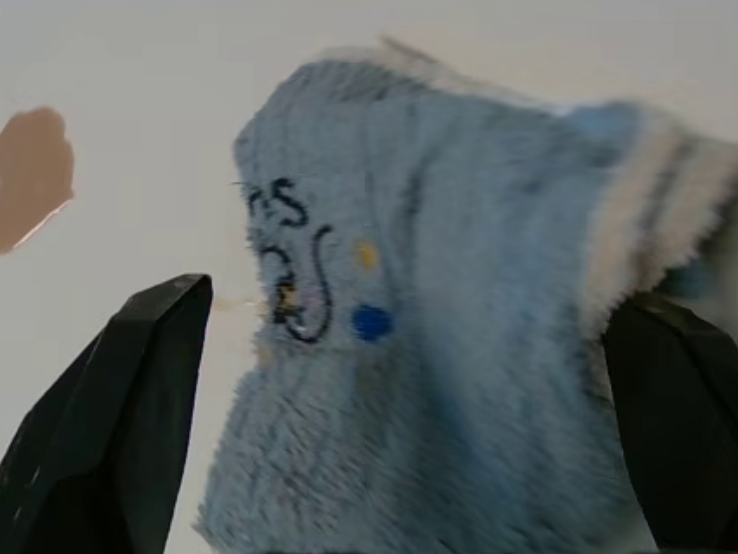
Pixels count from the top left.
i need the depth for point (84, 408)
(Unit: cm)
8.1 cm

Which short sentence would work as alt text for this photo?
A fuzzy blue cloth with dark stitching lies on a white surface between two black gripper fingers.

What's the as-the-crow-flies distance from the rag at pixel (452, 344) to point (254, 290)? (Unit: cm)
7.2 cm

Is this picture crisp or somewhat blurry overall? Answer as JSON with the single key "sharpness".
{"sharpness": "somewhat blurry"}

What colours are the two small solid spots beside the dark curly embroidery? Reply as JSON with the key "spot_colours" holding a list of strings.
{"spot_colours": ["yellow", "blue"]}

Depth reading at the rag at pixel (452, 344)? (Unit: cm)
16.7 cm

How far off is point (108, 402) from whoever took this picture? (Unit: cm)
8.2 cm

